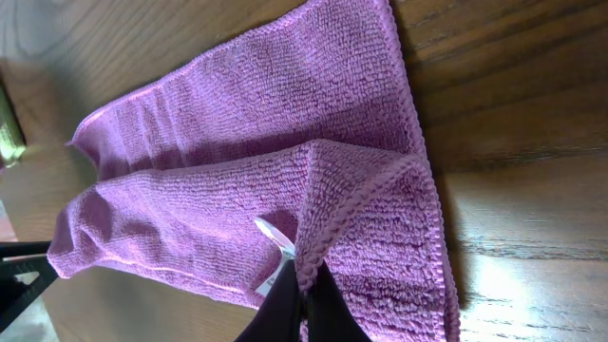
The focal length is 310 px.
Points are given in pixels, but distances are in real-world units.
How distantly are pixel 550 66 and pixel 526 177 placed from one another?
3.0 cm

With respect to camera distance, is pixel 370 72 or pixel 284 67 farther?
pixel 284 67

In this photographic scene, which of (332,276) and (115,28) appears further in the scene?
(115,28)

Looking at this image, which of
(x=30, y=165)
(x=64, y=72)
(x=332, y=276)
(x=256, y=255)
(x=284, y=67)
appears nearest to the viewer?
(x=332, y=276)

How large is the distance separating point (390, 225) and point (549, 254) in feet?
0.15

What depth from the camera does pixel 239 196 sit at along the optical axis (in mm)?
138

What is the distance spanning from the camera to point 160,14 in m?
0.17

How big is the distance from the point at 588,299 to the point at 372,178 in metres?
0.07

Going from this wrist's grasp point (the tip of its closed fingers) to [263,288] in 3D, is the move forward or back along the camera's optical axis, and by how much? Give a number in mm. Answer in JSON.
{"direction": "forward", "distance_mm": 54}

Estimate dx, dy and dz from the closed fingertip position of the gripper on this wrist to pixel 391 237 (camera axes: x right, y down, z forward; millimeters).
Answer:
(31, -12, 11)

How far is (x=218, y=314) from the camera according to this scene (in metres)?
0.22

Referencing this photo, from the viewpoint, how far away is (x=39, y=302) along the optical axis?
0.97m

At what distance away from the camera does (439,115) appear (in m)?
0.10

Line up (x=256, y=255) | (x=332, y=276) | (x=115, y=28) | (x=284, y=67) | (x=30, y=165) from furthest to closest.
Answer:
(x=30, y=165) > (x=115, y=28) > (x=256, y=255) > (x=284, y=67) > (x=332, y=276)

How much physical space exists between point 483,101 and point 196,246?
165 millimetres

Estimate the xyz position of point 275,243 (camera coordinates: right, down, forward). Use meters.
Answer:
(-0.011, 0.033, 0.139)

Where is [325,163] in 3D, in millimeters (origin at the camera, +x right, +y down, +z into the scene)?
(7, -2, 95)

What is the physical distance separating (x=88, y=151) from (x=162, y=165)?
123 millimetres

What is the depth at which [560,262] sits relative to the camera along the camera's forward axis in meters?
0.09

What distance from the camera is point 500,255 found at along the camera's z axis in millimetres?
98

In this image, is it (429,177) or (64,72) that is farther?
(64,72)

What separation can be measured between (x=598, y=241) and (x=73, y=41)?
1.093 ft

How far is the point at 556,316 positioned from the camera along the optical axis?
0.306 ft

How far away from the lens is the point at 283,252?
13.8 cm

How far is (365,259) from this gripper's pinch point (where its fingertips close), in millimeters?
31

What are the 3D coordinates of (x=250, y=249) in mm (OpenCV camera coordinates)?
(-26, 40, 156)

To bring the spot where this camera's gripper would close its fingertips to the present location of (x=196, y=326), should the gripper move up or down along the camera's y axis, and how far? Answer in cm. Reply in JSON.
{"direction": "down", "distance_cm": 9.5}
